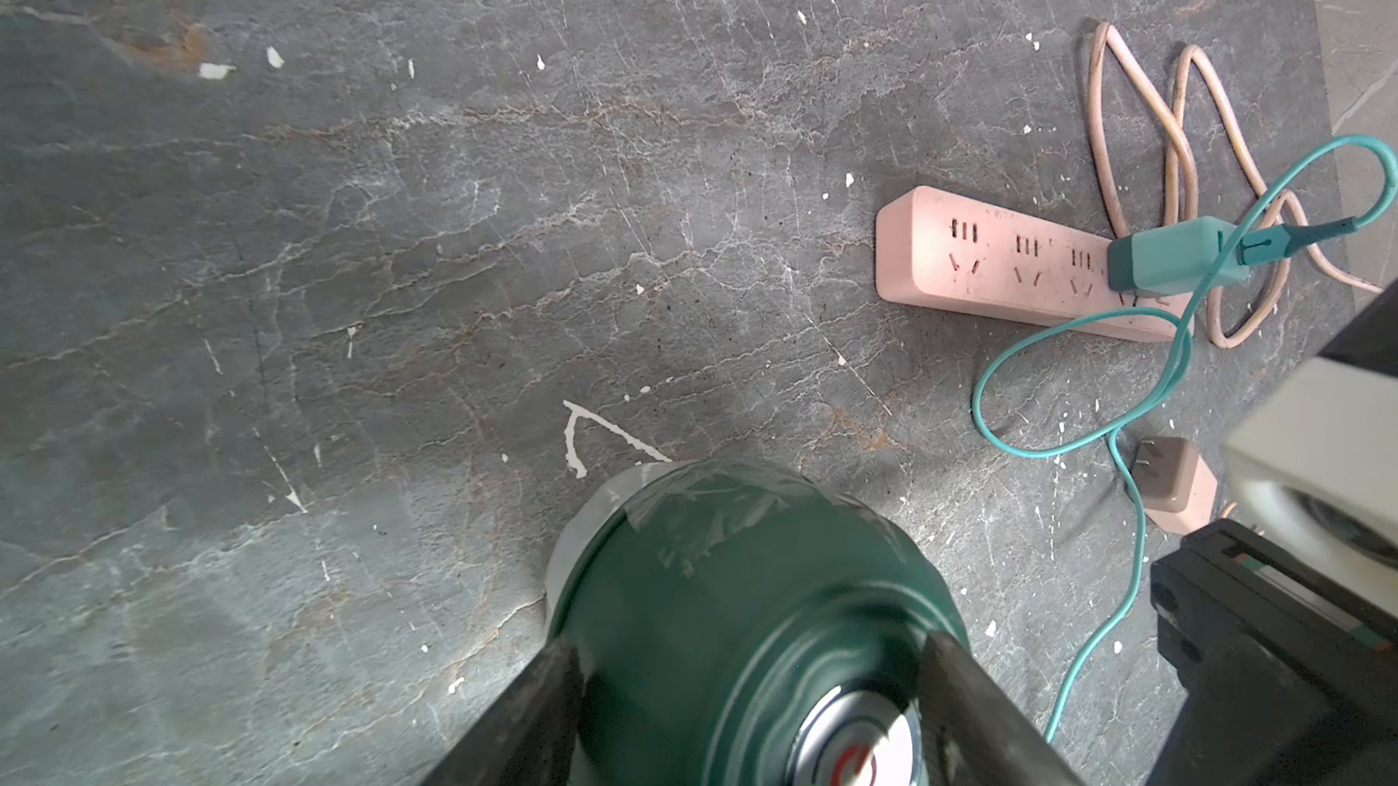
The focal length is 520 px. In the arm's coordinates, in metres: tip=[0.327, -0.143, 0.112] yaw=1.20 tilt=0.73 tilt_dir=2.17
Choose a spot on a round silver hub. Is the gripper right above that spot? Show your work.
Round silver hub: at (852, 772)
Spot straight below the gripper: (747, 672)
Gap right in the image ≈ 0.012 m
Gap up in the image ≈ -0.011 m
Image right, in the arm's axes = (cos(yaw), sin(yaw)) = (cos(1.20), sin(1.20)) = (0.362, 0.932)
Image up, in the arm's axes = (-sin(yaw), cos(yaw)) = (-0.932, 0.362)
Move = gap right × image right + gap up × image up = 0.012 × (0.362, 0.932) + (-0.011) × (-0.932, 0.362) = (0.015, 0.007) m
Target = tip + move = (0.327, -0.143) + (0.015, 0.007) = (0.342, -0.136) m
Distance to move = √(0.015² + 0.007²) = 0.017 m
Lined up (within 0.02 m)? 0.017 < 0.02, so yes
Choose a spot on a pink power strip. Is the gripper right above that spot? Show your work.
Pink power strip: at (997, 263)
Spot straight below the gripper: (747, 672)
Gap right in the image ≈ 0.161 m
Gap up in the image ≈ 0.115 m
Image right, in the arm's axes = (cos(yaw), sin(yaw)) = (cos(1.20), sin(1.20)) = (0.362, 0.932)
Image up, in the arm's axes = (-sin(yaw), cos(yaw)) = (-0.932, 0.362)
Move = gap right × image right + gap up × image up = 0.161 × (0.362, 0.932) + 0.115 × (-0.932, 0.362) = (-0.049, 0.192) m
Target = tip + move = (0.327, -0.143) + (-0.049, 0.192) = (0.278, 0.049) m
Distance to move = √((-0.049)² + 0.192²) = 0.198 m
Lined up (within 0.02 m)? 0.198 ≥ 0.02, so no
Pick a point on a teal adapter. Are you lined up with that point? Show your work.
Teal adapter: at (1174, 254)
Spot straight below the gripper: (747, 672)
Gap right in the image ≈ 0.247 m
Gap up in the image ≈ 0.122 m
Image right, in the arm's axes = (cos(yaw), sin(yaw)) = (cos(1.20), sin(1.20)) = (0.362, 0.932)
Image up, in the arm's axes = (-sin(yaw), cos(yaw)) = (-0.932, 0.362)
Move = gap right × image right + gap up × image up = 0.247 × (0.362, 0.932) + 0.122 × (-0.932, 0.362) = (-0.024, 0.274) m
Target = tip + move = (0.327, -0.143) + (-0.024, 0.274) = (0.303, 0.131) m
Distance to move = √((-0.024)² + 0.274²) = 0.275 m
Lined up (within 0.02 m)? 0.275 ≥ 0.02, so no
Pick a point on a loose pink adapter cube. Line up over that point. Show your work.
Loose pink adapter cube: at (1174, 485)
Spot straight below the gripper: (747, 672)
Gap right in the image ≈ 0.319 m
Gap up in the image ≈ 0.015 m
Image right, in the arm's axes = (cos(yaw), sin(yaw)) = (cos(1.20), sin(1.20)) = (0.362, 0.932)
Image up, in the arm's axes = (-sin(yaw), cos(yaw)) = (-0.932, 0.362)
Move = gap right × image right + gap up × image up = 0.319 × (0.362, 0.932) + 0.015 × (-0.932, 0.362) = (0.101, 0.303) m
Target = tip + move = (0.327, -0.143) + (0.101, 0.303) = (0.428, 0.160) m
Distance to move = √(0.101² + 0.303²) = 0.319 m
Already lined up (within 0.02 m)? 0.319 ≥ 0.02, so no
